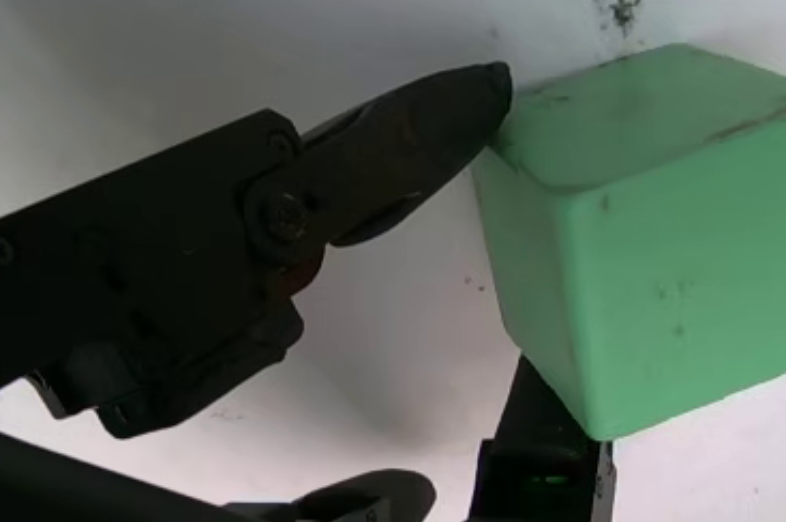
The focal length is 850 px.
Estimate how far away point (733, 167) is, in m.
0.126
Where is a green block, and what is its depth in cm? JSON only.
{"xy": [660, 187], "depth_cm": 12.2}
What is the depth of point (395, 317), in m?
0.220
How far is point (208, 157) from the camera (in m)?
0.091
